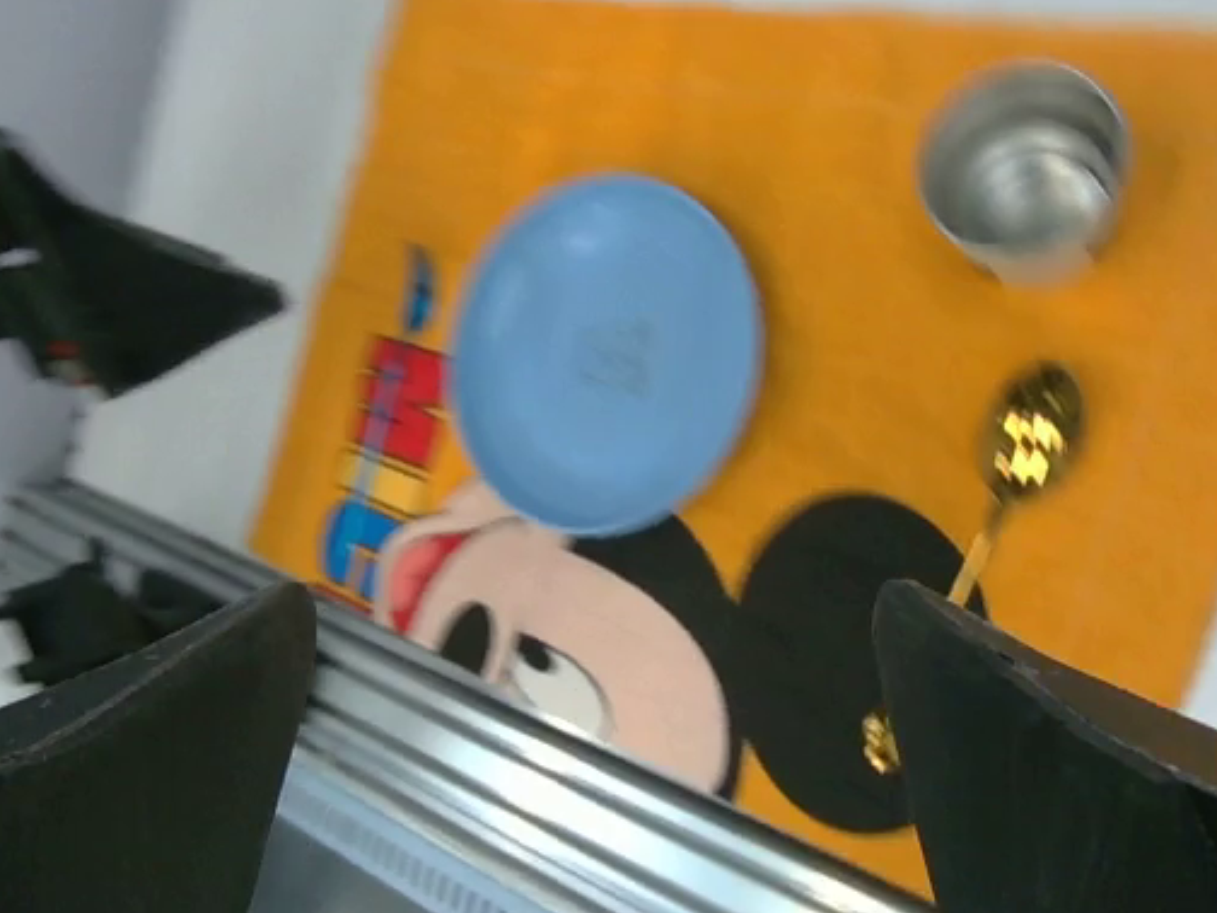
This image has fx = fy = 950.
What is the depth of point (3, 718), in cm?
8.7
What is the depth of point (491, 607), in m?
0.575
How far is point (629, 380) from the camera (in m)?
0.538
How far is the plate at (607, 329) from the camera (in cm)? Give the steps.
Real size: about 19.8 cm
Opposite edges: (541, 520), (674, 188)
Size in the image = sqrt((674 - 541)^2 + (520 - 188)^2) = 358 px
Depth = focal length * real size / size in the image = 950 * 19.8 / 358 = 52.5 cm
